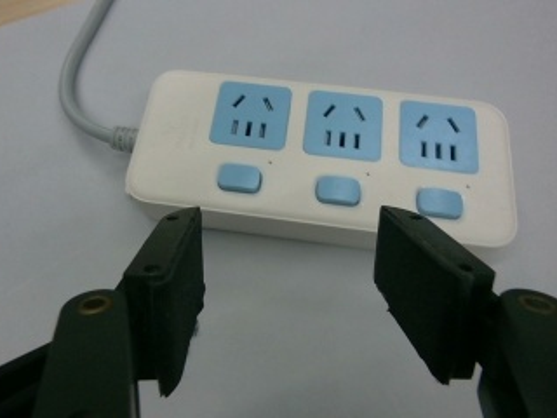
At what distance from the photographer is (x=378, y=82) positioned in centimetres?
21.9

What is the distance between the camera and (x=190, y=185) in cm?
16.1

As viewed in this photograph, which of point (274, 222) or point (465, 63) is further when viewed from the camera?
point (465, 63)

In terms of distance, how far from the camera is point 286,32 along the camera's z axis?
0.759ft

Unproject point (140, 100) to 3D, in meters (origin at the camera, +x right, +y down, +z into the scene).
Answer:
(-0.079, -0.062, 0.211)

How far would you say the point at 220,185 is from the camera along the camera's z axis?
0.524 ft

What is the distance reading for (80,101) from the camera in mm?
210

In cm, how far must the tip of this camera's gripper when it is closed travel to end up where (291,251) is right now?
7.0

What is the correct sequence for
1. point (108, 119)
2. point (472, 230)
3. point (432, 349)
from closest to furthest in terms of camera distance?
point (432, 349)
point (472, 230)
point (108, 119)

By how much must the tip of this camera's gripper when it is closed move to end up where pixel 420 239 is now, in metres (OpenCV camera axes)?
(0.027, -0.001, -0.029)

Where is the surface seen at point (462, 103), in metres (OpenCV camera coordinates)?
(0.085, -0.049, 0.178)

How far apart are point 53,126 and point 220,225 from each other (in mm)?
116

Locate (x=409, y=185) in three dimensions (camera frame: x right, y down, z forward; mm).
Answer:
(55, -10, 162)

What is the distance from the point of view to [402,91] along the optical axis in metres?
0.217

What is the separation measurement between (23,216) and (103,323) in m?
0.159

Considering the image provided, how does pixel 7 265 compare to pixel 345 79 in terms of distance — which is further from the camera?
pixel 345 79

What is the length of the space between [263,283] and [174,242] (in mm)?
100

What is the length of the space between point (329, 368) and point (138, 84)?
7.18 inches

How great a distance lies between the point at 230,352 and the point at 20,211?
0.423 ft

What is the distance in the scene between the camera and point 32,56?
0.727 feet

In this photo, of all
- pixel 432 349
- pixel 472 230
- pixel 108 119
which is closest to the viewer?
pixel 432 349

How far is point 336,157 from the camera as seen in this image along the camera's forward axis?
166 mm

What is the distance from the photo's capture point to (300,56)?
22.5cm

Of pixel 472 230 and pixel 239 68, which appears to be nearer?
pixel 472 230

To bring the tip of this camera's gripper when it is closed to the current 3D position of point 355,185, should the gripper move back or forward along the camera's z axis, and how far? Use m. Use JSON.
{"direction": "forward", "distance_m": 0.046}

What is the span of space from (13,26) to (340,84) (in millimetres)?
209

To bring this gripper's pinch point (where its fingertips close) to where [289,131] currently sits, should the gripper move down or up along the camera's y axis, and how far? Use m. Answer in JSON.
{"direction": "up", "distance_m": 0.042}
